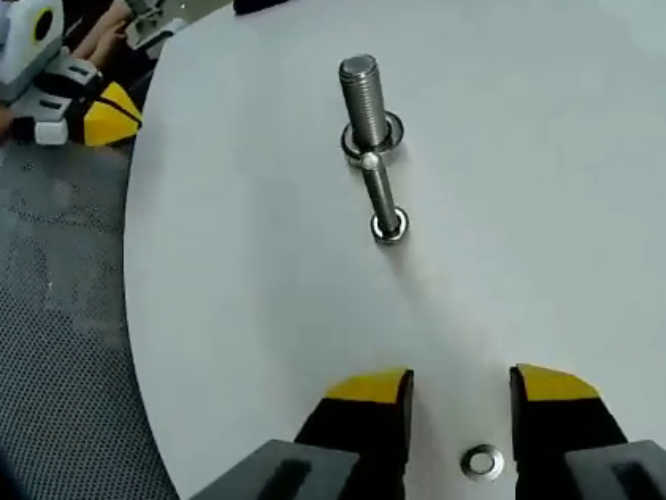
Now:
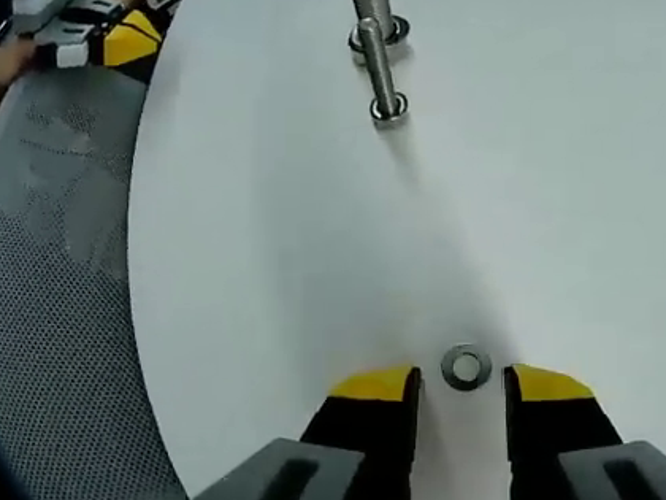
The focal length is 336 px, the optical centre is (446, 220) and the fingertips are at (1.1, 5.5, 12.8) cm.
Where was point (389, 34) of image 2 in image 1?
[384, 138]
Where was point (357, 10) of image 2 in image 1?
[350, 112]
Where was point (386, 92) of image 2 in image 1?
[385, 210]
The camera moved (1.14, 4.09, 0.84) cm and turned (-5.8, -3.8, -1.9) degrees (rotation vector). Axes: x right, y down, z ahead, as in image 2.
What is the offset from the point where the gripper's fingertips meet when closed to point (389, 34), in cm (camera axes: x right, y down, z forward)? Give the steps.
Match in image 1: (384, 138)
Lens distortion: too large to triangulate
Depth ≈ 16.9 cm
Right of the camera ≈ -3.3 cm
Down from the camera ≈ -10.7 cm
Offset = (right, down, depth) − fingertips = (-3.3, -10.7, 16.9) − (1.1, 5.5, 12.8) = (-4.4, -16.2, 4.1) cm
Between the fingers? no
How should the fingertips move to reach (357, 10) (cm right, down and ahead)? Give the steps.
Match in image 1: (350, 112)
Lens distortion: too large to triangulate
Depth ≈ 15.3 cm
Right of the camera ≈ -4.9 cm
Down from the camera ≈ -11.5 cm
Offset = (right, down, depth) − fingertips = (-4.9, -11.5, 15.3) − (1.1, 5.5, 12.8) = (-6.0, -17.0, 2.5) cm
Between the fingers? no
